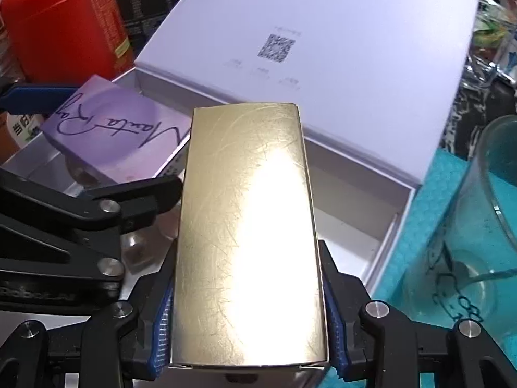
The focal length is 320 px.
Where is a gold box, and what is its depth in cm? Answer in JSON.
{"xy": [248, 306], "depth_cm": 8.8}
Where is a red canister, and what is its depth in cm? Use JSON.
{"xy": [63, 21], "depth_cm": 19.4}
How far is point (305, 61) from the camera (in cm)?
18.4
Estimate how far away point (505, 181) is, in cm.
11.9
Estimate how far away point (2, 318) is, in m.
0.151
